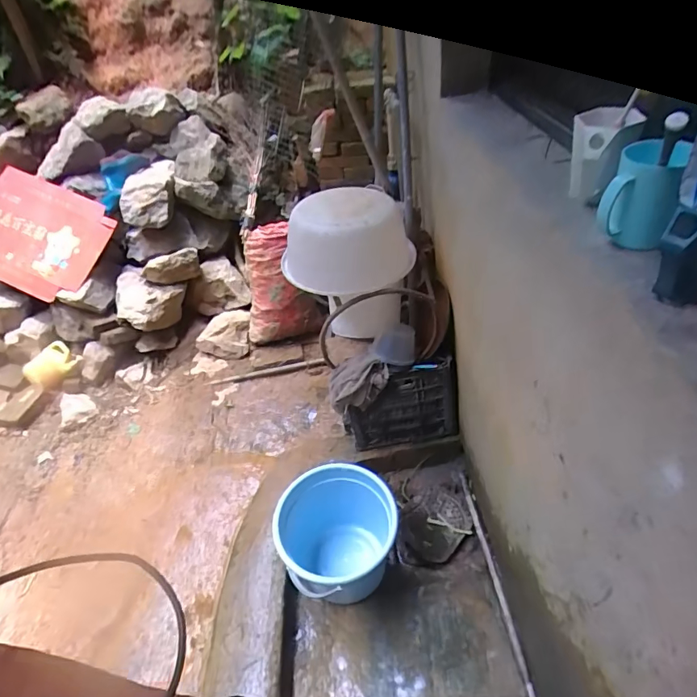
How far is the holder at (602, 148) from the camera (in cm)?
63.6
